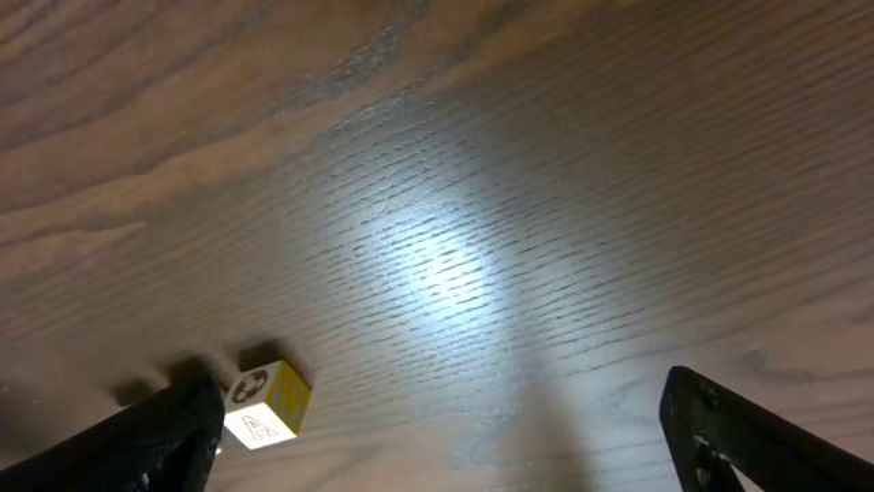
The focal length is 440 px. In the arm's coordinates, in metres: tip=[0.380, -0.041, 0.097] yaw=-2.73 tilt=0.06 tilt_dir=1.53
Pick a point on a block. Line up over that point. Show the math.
Block: pixel (268, 395)
Where the gripper would land: (441, 208)
Gap right in the image ~ -0.086 m
Gap up in the image ~ -0.094 m
Image right, in the arm's axes = (cos(yaw), sin(yaw)) = (cos(-2.73), sin(-2.73)) = (-0.916, -0.400)
Image up, in the arm's axes = (-sin(yaw), cos(yaw)) = (0.400, -0.916)
Move = gap right * image right + gap up * image up = -0.086 * (-0.916, -0.400) + (-0.094) * (0.400, -0.916) = (0.041, 0.121) m
Goal = tip + move = (0.380, -0.041) + (0.041, 0.121) = (0.421, 0.080) m
Length of the move = sqrt(0.041**2 + 0.121**2) = 0.128 m
Already lined up (within 0.02 m)? 0.128 >= 0.02, so no
